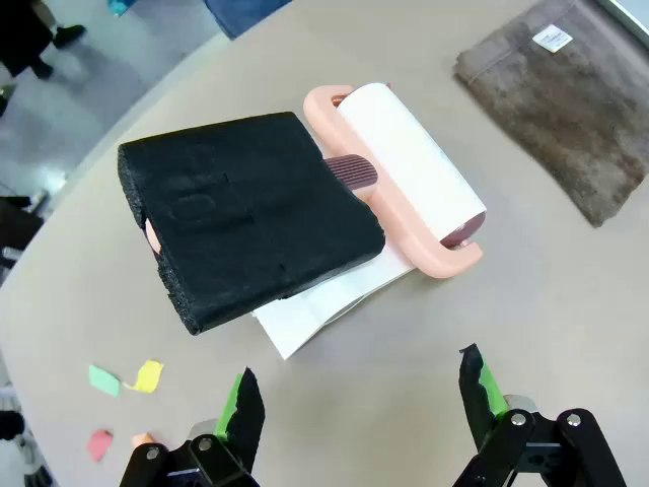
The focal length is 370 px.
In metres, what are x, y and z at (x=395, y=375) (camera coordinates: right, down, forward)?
(0.046, 0.082, 0.227)

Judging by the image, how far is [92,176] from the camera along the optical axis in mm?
305

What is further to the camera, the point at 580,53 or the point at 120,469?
the point at 120,469

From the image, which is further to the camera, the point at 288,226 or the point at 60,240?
the point at 60,240

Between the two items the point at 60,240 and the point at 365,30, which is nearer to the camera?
the point at 365,30

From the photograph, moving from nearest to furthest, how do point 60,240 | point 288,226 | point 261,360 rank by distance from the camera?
point 288,226, point 261,360, point 60,240

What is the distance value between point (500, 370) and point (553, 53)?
0.248 metres

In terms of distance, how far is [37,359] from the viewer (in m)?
0.288

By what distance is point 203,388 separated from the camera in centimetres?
25.0

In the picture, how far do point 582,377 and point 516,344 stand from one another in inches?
2.37

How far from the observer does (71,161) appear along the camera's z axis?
1370 mm

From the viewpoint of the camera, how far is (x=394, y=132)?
0.198m

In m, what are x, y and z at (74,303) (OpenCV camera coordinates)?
(-0.233, 0.051, 0.286)

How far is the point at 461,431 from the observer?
0.212 meters

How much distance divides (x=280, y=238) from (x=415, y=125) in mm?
116

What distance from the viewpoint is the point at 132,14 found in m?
1.419

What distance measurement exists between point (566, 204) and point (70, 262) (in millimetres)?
423

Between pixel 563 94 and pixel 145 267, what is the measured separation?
358 millimetres

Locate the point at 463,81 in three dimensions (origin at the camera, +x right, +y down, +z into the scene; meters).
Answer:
(0.108, -0.130, 0.252)

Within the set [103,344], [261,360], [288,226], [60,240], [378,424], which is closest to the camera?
[288,226]

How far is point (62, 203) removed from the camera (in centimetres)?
31.0

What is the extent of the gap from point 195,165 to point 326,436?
0.630 ft

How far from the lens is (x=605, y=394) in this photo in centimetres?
19.3
